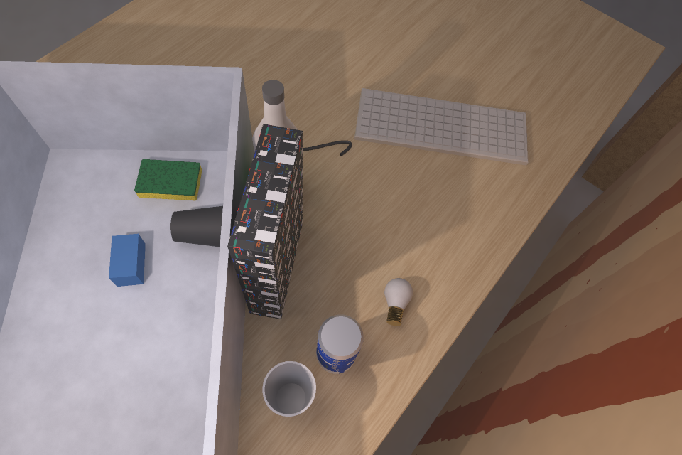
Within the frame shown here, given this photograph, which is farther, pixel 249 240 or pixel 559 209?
pixel 559 209

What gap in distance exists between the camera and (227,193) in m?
0.692

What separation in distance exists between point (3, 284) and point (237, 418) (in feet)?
1.454

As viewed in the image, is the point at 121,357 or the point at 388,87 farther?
the point at 388,87

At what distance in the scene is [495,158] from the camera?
1.011 metres

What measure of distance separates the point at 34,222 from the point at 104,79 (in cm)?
29.8

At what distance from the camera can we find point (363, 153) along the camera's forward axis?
1.003m

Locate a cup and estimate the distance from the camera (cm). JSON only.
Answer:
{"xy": [289, 388], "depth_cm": 78.9}

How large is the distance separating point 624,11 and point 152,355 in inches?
104.82

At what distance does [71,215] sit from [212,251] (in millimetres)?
265

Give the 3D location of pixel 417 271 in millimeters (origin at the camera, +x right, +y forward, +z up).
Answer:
(139, 898, -81)

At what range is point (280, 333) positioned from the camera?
83.1 centimetres

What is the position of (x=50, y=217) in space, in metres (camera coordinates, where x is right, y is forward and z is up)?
(-0.523, 0.890, 0.017)

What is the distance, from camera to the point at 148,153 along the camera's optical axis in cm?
96.4

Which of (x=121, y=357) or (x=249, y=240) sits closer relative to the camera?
(x=249, y=240)

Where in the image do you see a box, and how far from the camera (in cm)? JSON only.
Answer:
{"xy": [269, 221], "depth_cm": 60.5}

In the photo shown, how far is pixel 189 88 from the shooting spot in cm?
81.6

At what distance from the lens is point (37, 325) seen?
80.5cm

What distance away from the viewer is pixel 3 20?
2111 mm
